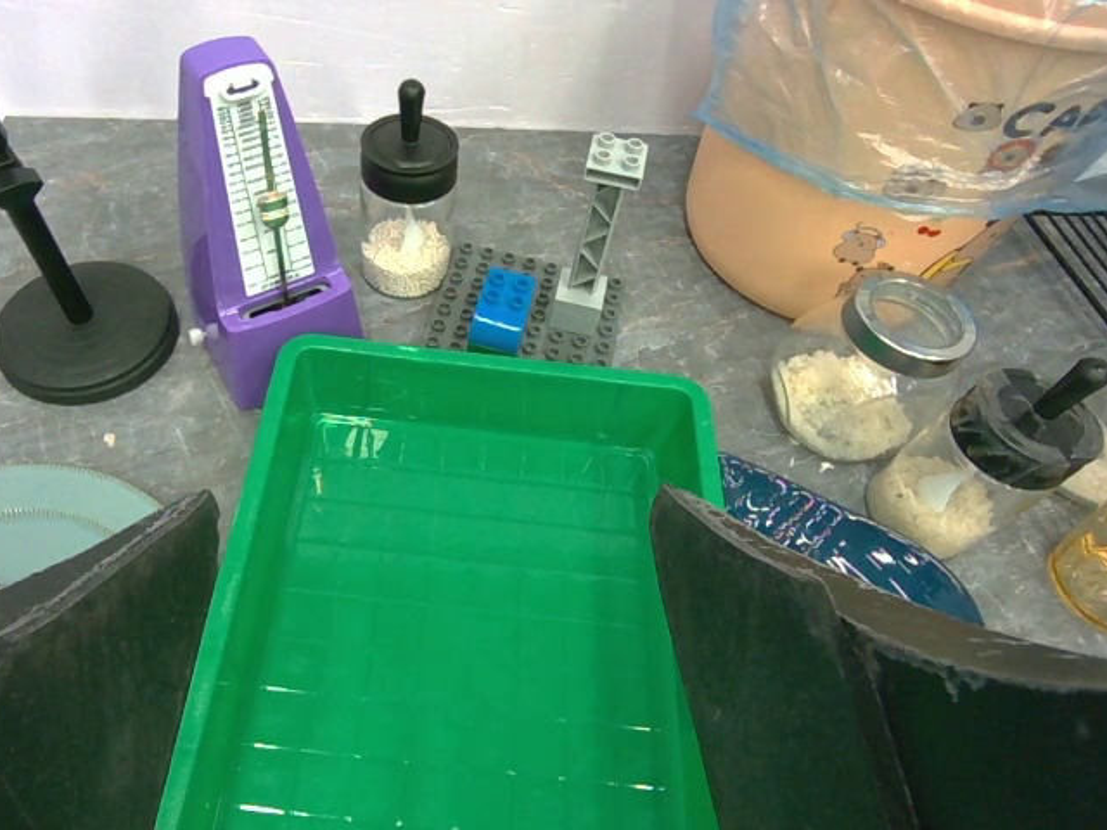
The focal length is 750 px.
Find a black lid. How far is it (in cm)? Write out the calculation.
Position in the image: (410, 146)
Opposite edges: (409, 80), (409, 203)
Size in the image = 203 - 80 = 123 px
Actual size ≈ 7.0 cm
Depth = focal length * actual size / size in the image = 750 * 7.0 / 123 = 42.7 cm
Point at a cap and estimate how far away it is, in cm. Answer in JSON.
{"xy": [910, 327], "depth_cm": 41.0}
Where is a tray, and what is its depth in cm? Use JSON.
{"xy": [436, 683], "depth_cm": 38.1}
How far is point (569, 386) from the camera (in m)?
0.433
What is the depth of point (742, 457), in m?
0.479
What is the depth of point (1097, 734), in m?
0.049
